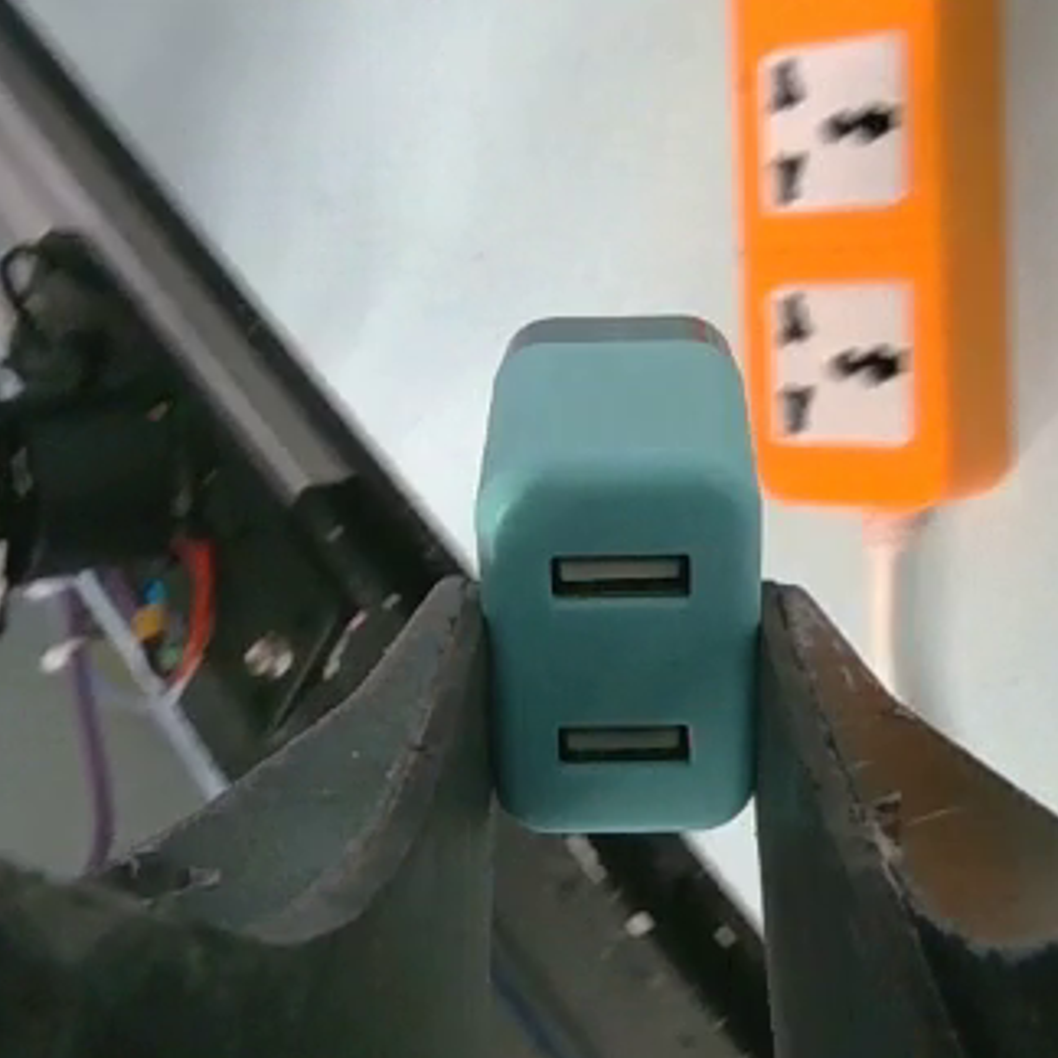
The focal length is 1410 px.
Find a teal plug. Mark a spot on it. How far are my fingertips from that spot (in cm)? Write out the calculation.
Where the fingertips would meet: pixel (633, 614), depth ≈ 14.9 cm
Teal plug: pixel (618, 573), depth ≈ 12.7 cm
Ahead = object depth - fingertip depth = 12.7 - 14.9 = -2.2 cm
Right of the fingertips ≈ -0.1 cm
Down from the fingertips ≈ -0.6 cm
Total distance = sqrt(ahead^2 + right^2 + down^2) = sqrt((-2.2)^2 + (-0.1)^2 + (-0.6)^2) = 2.3 cm
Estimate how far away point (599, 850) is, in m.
0.400
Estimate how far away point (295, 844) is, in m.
0.079
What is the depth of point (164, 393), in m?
0.481
